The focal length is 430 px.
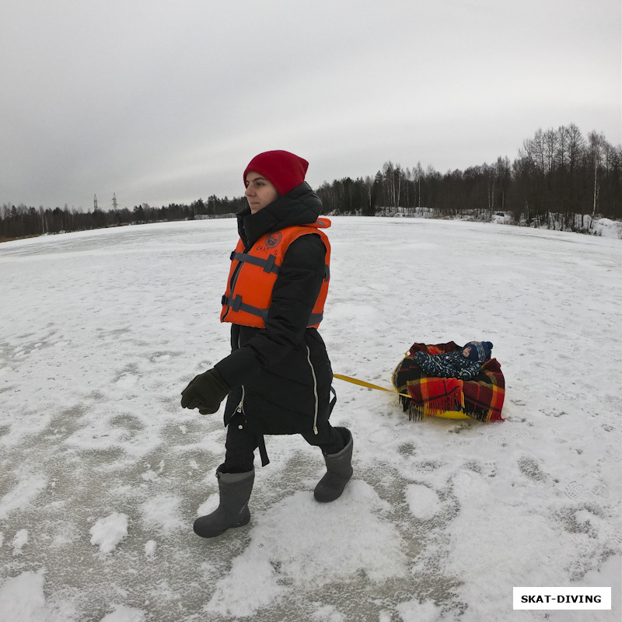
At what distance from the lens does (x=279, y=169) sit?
6.57ft

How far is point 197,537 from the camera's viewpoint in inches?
87.0

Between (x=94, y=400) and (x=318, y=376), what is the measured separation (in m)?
2.59

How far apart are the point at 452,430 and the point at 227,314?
2008mm

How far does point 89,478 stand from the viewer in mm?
2703

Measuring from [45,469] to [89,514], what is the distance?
26.0 inches

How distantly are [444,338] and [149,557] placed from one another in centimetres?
392

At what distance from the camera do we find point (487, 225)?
26.0 metres

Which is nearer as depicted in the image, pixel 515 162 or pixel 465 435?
pixel 465 435

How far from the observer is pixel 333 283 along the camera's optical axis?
8.21 metres

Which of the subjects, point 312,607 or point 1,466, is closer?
point 312,607

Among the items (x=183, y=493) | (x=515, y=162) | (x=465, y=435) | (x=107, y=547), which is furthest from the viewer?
(x=515, y=162)

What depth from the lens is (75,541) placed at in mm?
2188

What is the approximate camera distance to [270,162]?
200 centimetres

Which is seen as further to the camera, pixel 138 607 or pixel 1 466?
pixel 1 466

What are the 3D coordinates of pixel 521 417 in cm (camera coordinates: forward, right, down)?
(327, 161, 82)

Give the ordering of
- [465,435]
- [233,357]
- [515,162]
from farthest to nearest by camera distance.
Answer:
[515,162], [465,435], [233,357]

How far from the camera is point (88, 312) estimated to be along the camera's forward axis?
6637 mm

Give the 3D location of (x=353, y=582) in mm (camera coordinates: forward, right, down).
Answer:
(1915, 191, 1223)

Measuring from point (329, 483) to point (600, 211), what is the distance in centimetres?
4123

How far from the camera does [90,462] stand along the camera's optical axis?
2873mm

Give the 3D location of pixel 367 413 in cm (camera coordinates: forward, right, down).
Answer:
(347, 46, 83)

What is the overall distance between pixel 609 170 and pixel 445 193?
33248mm
